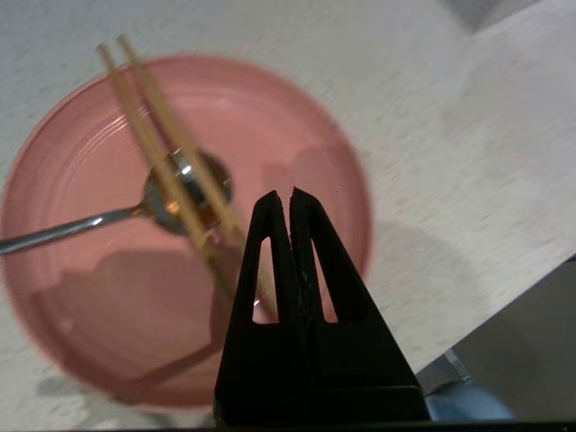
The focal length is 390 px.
sensor-to-plate @ 73,336 distance ... 190 mm
sensor-to-chopsticks @ 151,145 distance ... 223 mm
sensor-to-point at 93,228 distance ... 212 mm
sensor-to-point at 502,27 distance ... 312 mm
